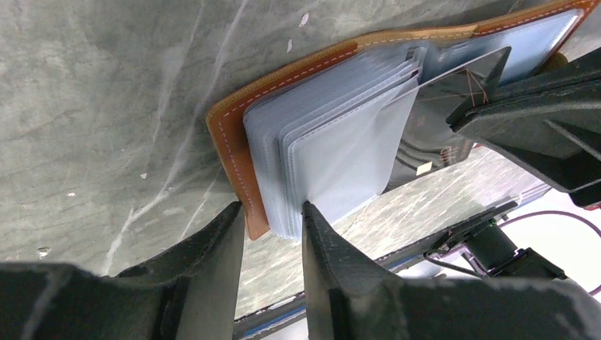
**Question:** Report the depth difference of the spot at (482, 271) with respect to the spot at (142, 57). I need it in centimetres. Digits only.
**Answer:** 47.9

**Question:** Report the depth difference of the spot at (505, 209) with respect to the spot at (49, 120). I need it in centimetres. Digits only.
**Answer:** 52.3

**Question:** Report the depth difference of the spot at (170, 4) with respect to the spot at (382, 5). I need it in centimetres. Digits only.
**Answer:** -3.4

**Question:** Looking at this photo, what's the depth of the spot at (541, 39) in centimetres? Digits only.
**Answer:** 15.8

